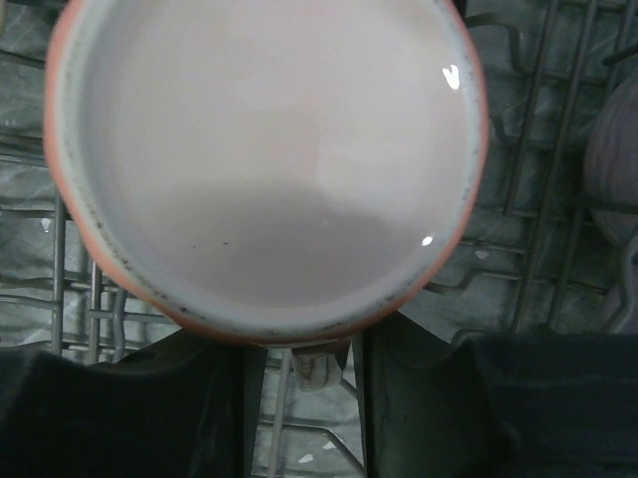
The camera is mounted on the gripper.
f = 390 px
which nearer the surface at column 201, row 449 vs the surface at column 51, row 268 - the surface at column 201, row 449
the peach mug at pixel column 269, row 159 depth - 6.8 cm
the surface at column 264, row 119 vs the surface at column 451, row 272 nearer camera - the surface at column 264, row 119
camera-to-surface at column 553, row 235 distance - 17.3 cm
